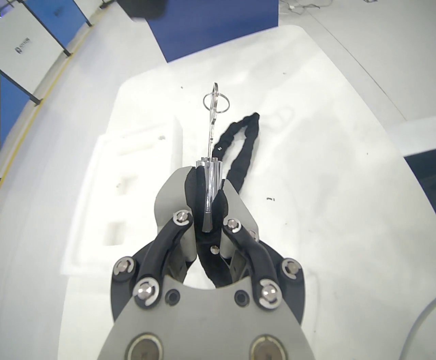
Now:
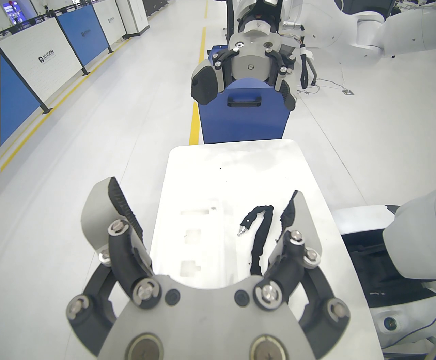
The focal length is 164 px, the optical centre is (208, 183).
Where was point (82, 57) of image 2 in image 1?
[60, 38]
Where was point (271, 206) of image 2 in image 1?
[256, 114]
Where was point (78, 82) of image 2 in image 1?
[62, 66]
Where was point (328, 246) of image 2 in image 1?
[371, 165]
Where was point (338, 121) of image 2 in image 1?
[362, 33]
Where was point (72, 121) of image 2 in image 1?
[60, 106]
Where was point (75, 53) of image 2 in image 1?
[52, 35]
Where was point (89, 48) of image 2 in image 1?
[66, 27]
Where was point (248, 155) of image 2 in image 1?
[224, 60]
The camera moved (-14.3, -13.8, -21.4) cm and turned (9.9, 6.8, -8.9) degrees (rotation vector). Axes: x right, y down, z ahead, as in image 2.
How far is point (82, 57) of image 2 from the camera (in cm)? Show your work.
Same point in image 1: (60, 38)
Lens distortion: too large to triangulate
Depth by eye ≈ 320.4 cm
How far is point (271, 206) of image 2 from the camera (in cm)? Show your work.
Same point in image 1: (256, 114)
Lens distortion: small
With the camera's turn undone = (256, 114) rotated by (-9.9, -6.8, 8.9) degrees = (241, 153)
Parallax in y = 153 - 206 = -53 px
Pixels from centre = 153 - 183 = -30 px
Depth = (focal length * move down - pixels from centre * move ahead) / parallax = (164 * (-13.8) - (-30) * (-21.4)) / (-53) = (-2263.2 - 642) / (-53) = -2905.2 / (-53) = 54.8 cm
